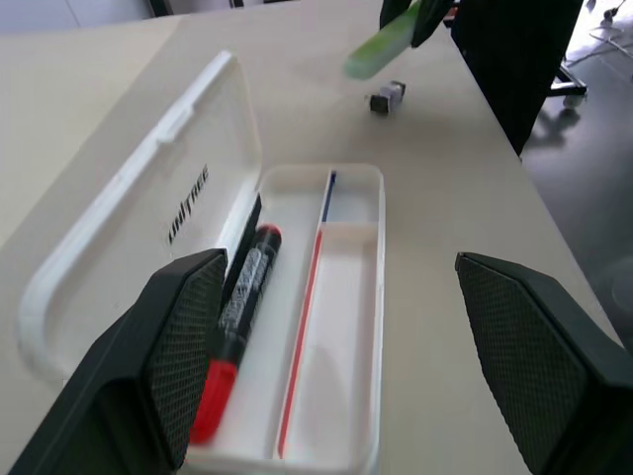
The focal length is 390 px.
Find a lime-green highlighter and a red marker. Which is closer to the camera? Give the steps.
Lime-green highlighter: pixel (392, 40), depth ≈ 23.2 cm
Red marker: pixel (235, 322), depth ≈ 17.0 cm
Compare the depths: 17.0 < 23.2
Closer to the camera: red marker
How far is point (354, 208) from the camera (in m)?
0.239
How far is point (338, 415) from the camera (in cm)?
15.0
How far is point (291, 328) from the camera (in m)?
0.185
